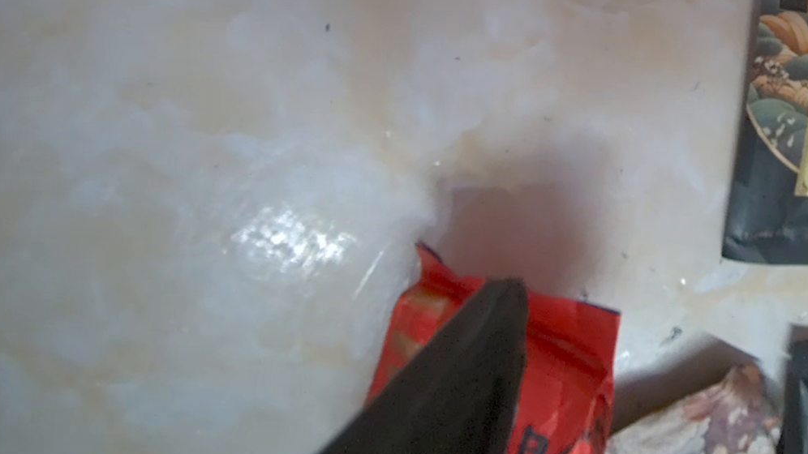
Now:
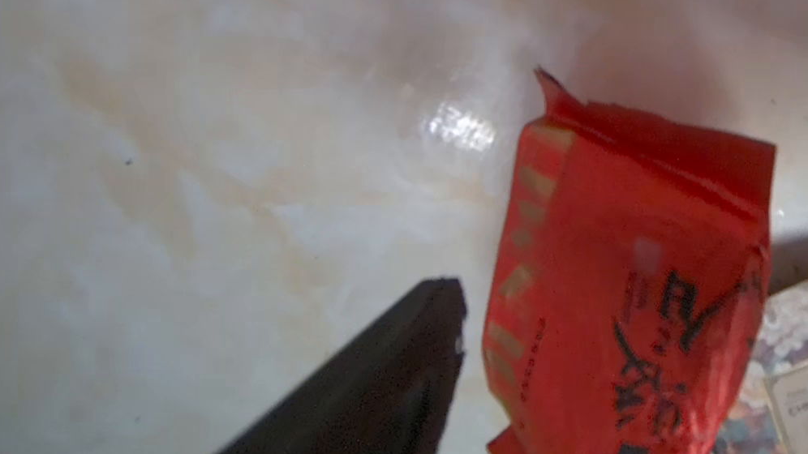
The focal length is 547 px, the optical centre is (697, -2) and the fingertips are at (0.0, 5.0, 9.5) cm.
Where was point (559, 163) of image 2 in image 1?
[432, 330]
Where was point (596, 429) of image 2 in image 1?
out of view
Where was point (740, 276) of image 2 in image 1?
[586, 424]
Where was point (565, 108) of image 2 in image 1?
[440, 277]
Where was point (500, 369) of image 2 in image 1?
out of view
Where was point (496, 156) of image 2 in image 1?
[366, 320]
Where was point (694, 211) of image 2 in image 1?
[550, 369]
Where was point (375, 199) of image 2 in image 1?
[228, 370]
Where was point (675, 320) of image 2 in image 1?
out of view
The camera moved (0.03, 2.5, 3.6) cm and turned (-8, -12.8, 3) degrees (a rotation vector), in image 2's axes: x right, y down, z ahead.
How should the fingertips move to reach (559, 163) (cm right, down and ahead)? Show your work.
Same point in image 1: (432, 330)
Lens distortion: small, but non-square pixels can throw off triangulation
Depth ≈ 11.4 cm
Right of the camera ≈ -2.9 cm
Down from the camera ≈ 3.2 cm
From the fingertips = (right, down, depth) - fingertips = (-2.9, 3.2, 11.4) - (0.0, 5.0, 9.5) = (-2.9, -1.8, 1.9) cm
If I closed now, would that point be between the fingertips? no
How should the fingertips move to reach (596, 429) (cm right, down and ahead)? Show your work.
Same point in image 1: out of view, so can't triangulate
Depth ≈ 9.9 cm
Right of the camera ≈ -1.8 cm
Down from the camera ≈ 7.3 cm
From the fingertips = (right, down, depth) - fingertips = (-1.8, 7.3, 9.9) - (0.0, 5.0, 9.5) = (-1.8, 2.3, 0.4) cm
If I closed now, would that point be between the fingertips? no
